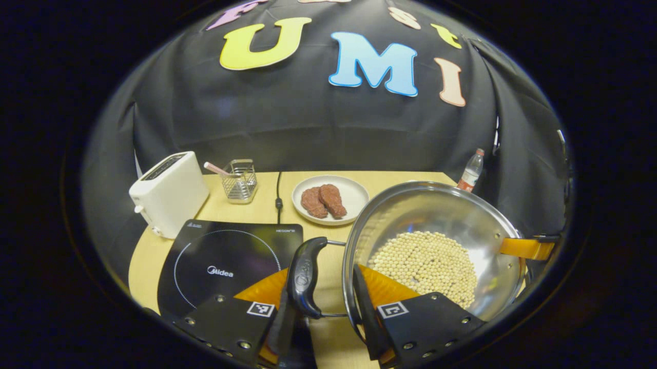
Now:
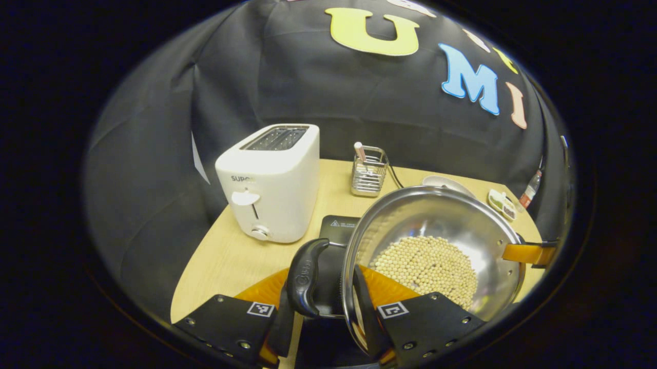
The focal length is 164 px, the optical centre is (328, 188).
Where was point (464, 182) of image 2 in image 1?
[372, 176]
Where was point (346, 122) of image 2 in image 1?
[238, 138]
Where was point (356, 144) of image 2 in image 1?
[206, 164]
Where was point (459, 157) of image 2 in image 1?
[369, 150]
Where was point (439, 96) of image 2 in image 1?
[328, 91]
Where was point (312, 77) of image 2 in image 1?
[205, 105]
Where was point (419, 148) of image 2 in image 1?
[312, 150]
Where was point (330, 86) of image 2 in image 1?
[218, 109]
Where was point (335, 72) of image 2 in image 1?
[221, 96]
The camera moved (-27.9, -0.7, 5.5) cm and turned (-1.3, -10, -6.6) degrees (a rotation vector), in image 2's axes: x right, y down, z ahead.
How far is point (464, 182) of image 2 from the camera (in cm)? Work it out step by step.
In image 1: (372, 176)
Lens distortion: too large to triangulate
Depth by eye ≈ 51.8 cm
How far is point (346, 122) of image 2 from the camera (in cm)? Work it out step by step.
In image 1: (238, 138)
Lens distortion: too large to triangulate
Depth by eye ≈ 49.6 cm
